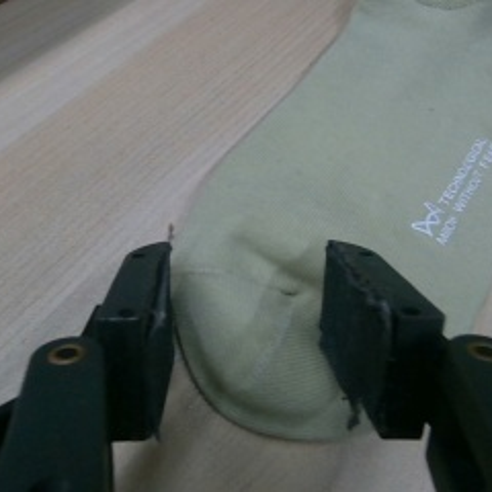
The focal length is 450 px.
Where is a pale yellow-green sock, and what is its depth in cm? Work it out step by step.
Location: (386, 162)
Endpoints: (275, 110), (484, 291)
Size in the image = sqrt((484 - 275)**2 + (291 - 110)**2) = 276 px
Real size ~ 8.3 cm
Depth = focal length * real size / size in the image = 450 * 8.3 / 276 = 13.5 cm
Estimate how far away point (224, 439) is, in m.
0.101
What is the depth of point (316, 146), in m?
0.141
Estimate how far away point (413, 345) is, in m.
0.068
